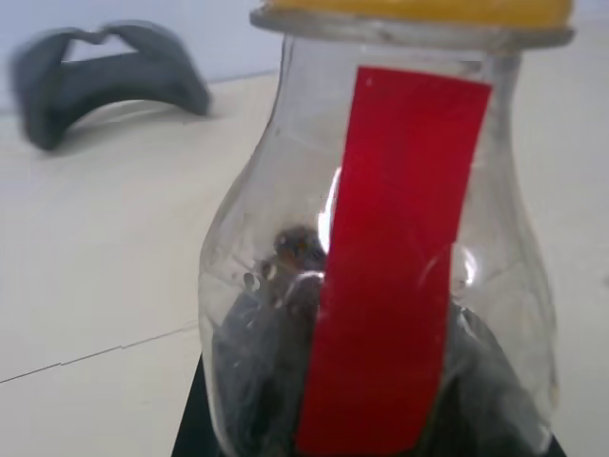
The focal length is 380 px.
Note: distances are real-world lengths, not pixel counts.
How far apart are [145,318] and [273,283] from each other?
0.300 feet

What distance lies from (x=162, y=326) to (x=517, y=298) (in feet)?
0.53

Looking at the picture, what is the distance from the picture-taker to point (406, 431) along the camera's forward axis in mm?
77

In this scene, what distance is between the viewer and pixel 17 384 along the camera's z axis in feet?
0.55

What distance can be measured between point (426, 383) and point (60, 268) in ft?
0.74

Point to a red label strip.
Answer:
[396,257]

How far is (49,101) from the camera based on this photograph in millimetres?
329

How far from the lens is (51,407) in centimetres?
15.9

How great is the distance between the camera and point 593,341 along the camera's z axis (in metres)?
0.17

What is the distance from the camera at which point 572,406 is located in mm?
144

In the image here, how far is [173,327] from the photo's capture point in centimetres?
18.8

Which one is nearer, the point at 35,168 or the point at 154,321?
the point at 154,321

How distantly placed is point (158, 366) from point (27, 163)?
278 millimetres

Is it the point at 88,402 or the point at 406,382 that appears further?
the point at 88,402

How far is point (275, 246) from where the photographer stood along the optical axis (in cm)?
17.1

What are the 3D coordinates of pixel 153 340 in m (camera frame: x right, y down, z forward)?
(-0.073, 0.054, 0.182)

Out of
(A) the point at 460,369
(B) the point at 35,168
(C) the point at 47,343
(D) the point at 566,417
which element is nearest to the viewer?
(A) the point at 460,369

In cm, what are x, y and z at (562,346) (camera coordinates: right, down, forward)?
(11.4, 5.1, 16.4)
